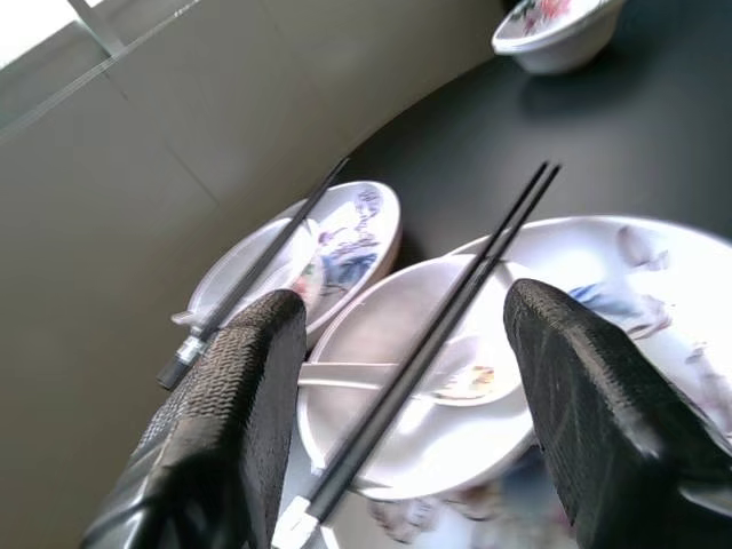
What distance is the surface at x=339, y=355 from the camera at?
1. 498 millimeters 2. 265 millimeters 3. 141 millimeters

2

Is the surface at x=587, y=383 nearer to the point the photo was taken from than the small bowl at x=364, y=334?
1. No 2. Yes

2

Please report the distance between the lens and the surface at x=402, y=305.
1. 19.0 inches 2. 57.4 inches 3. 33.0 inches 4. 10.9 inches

4

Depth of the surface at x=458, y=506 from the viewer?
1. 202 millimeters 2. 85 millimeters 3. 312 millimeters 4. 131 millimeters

1

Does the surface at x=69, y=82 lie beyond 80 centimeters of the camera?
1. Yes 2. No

2

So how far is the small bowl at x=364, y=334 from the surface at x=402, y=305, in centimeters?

2.8 centimeters

